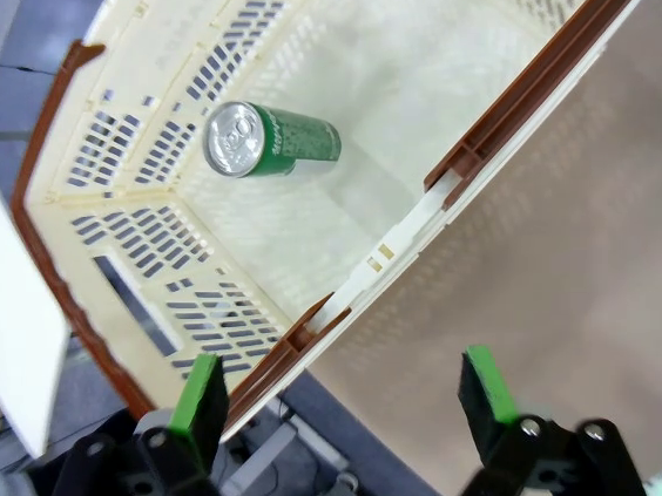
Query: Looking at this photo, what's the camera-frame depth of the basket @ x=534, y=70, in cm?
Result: 13.3 cm
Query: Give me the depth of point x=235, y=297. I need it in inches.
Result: 15.7 in
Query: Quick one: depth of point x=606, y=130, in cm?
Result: 29.0 cm
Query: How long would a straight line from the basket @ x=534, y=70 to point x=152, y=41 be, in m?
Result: 0.269 m
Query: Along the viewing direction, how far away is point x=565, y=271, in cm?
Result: 32.1 cm
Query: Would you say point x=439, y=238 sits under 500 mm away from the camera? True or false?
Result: true
